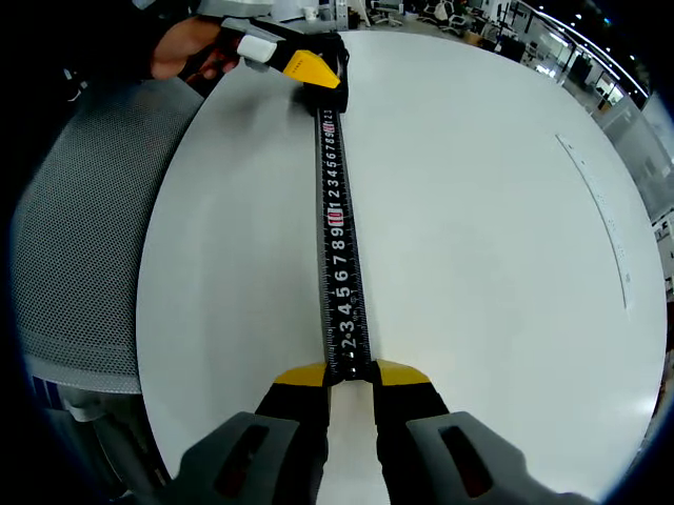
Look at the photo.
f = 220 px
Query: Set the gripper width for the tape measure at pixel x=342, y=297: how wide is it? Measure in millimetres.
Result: 22 millimetres
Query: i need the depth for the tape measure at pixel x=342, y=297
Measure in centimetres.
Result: 12 centimetres
